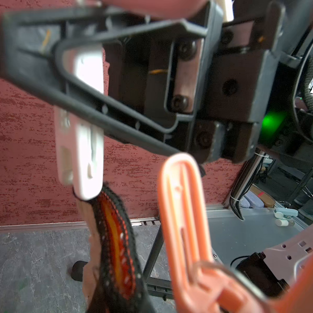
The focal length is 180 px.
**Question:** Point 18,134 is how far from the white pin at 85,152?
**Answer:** 40.8 cm

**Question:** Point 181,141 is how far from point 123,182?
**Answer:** 46.9 cm

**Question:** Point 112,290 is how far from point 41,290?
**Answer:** 39.6 cm

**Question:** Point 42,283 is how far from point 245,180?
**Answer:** 69.8 cm

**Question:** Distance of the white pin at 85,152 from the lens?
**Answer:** 6.6 cm

